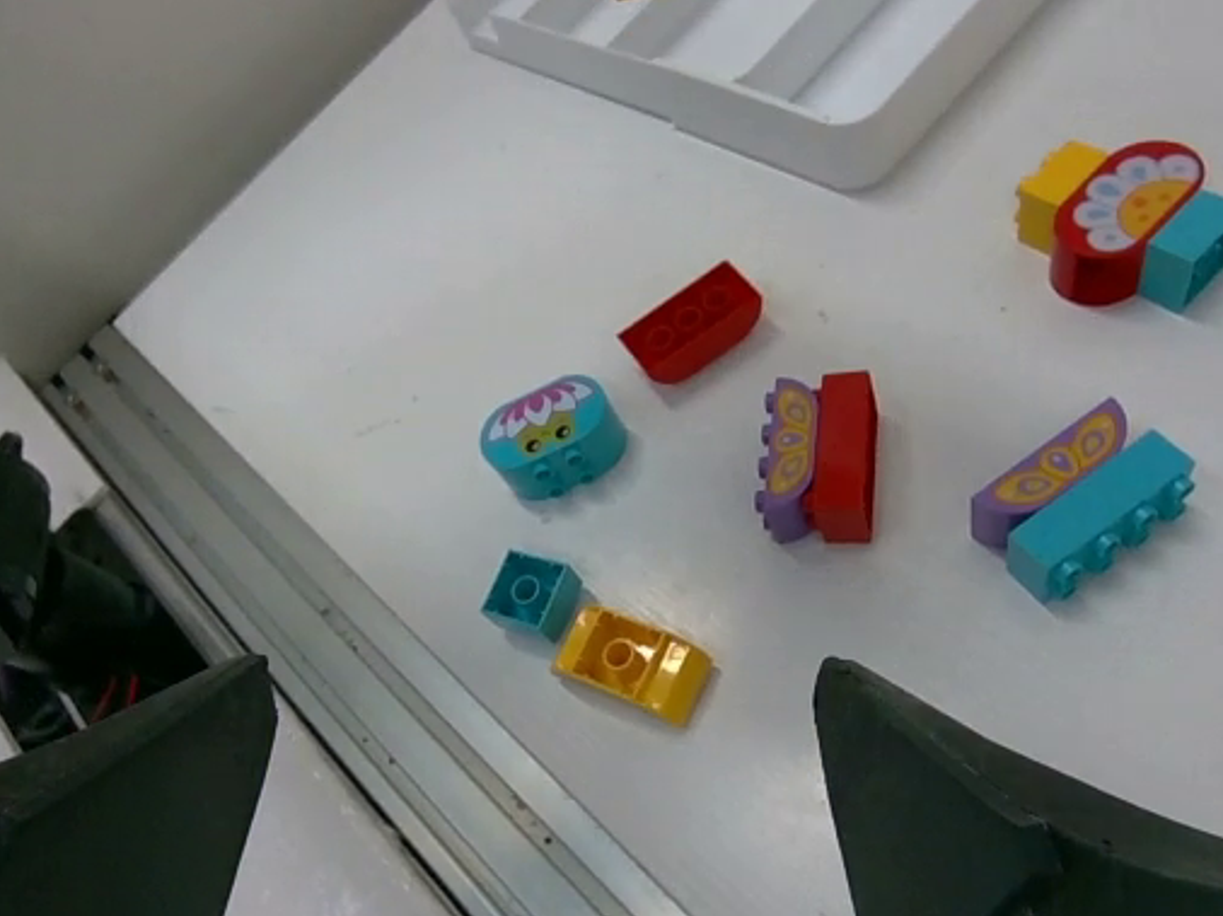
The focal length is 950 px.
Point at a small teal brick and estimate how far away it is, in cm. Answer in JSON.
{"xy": [1144, 484], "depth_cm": 32.6}
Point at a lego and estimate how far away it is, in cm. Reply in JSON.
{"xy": [617, 653], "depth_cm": 39.0}
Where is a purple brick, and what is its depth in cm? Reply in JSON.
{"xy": [1096, 436], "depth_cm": 33.9}
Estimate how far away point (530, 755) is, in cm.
40.6
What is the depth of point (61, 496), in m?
0.581
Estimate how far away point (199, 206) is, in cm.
70.2
